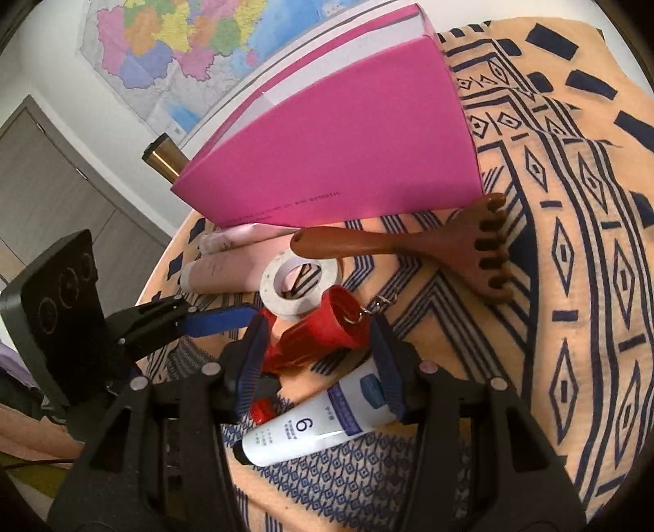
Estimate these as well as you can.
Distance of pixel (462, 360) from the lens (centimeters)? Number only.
9.3
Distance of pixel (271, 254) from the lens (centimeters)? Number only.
21.2
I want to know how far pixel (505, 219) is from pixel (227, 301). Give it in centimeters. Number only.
24.0
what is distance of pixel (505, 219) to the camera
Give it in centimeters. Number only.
10.9
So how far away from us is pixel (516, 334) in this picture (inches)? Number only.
3.2
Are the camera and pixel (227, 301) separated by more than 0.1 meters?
yep
